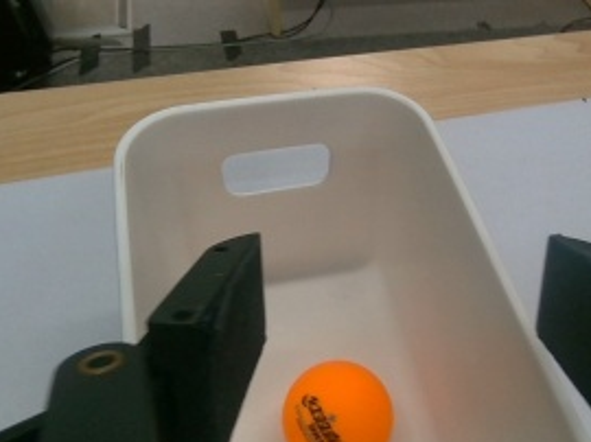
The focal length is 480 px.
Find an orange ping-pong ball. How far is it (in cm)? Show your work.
Location: (335, 419)
Endpoints: (283, 419), (392, 419)
Span in pixels = 392 - 283 = 109 px
True span ~ 4.0 cm
Distance from the camera = focal length * true span / span in pixels = 480 * 4.0 / 109 = 17.6 cm
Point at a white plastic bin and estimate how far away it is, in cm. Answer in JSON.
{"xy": [274, 121], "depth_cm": 16.3}
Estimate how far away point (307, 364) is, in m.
0.209
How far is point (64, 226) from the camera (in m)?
0.243
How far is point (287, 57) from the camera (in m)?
1.452
